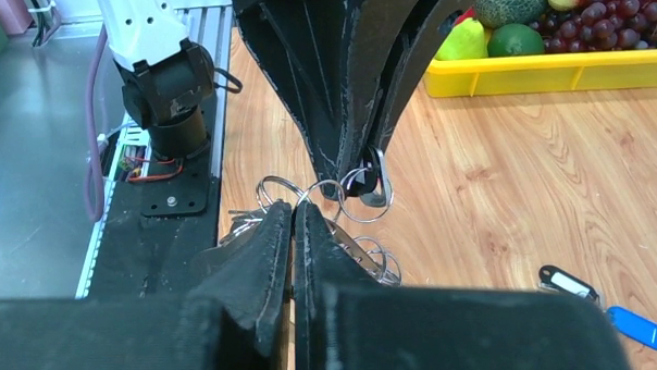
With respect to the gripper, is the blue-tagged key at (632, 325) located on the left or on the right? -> right
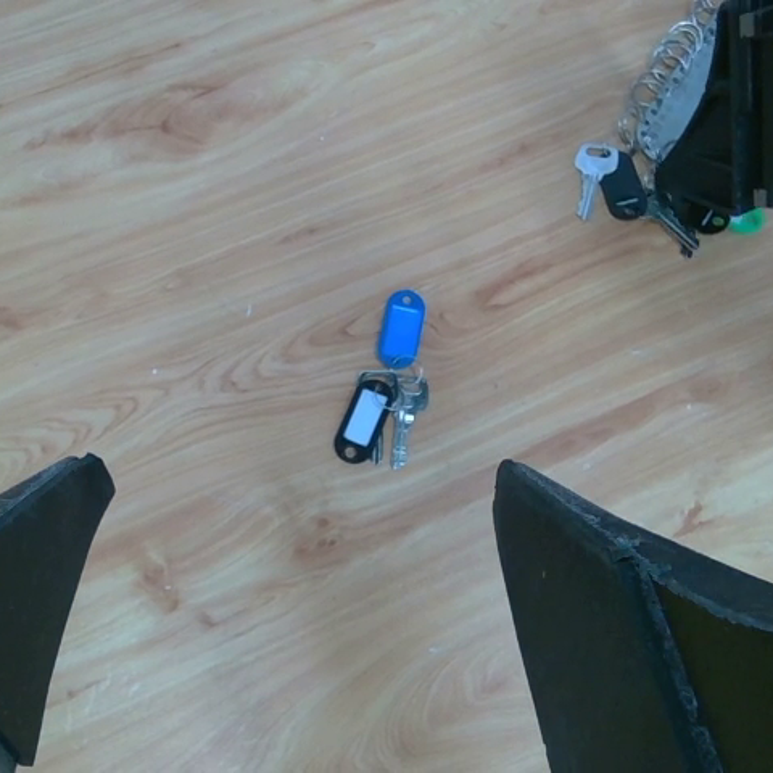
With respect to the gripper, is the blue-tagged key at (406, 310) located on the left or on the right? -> right
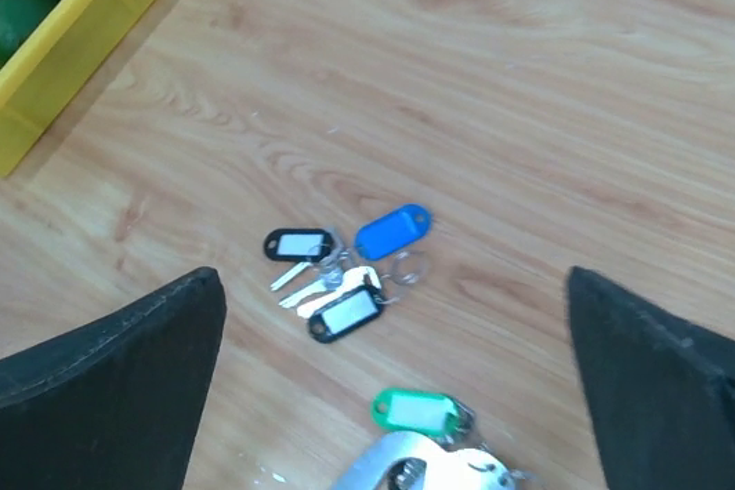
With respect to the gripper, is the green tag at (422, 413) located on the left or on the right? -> right
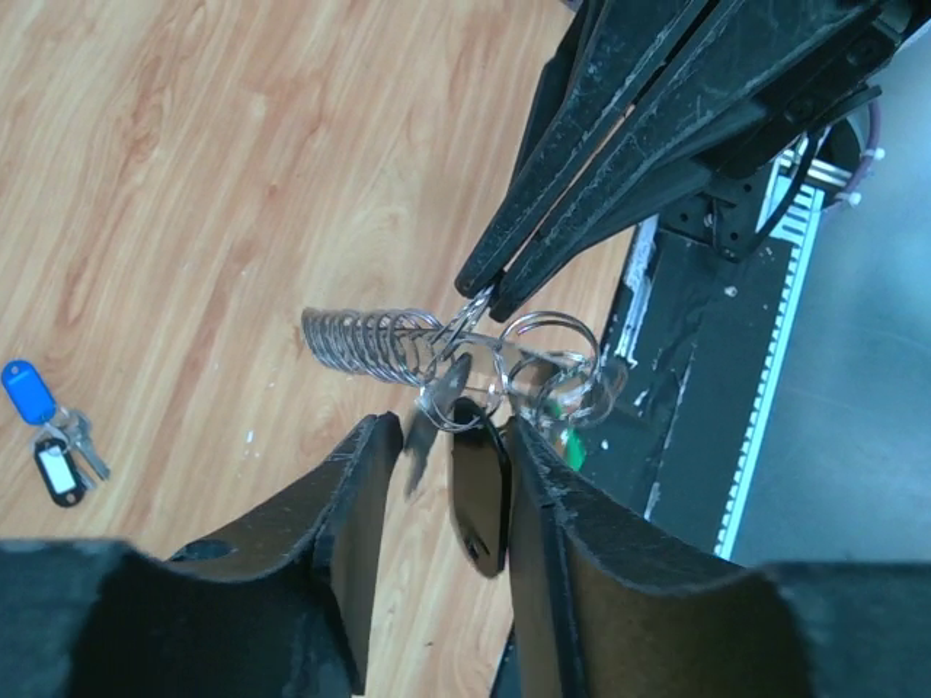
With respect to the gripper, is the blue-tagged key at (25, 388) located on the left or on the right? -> left
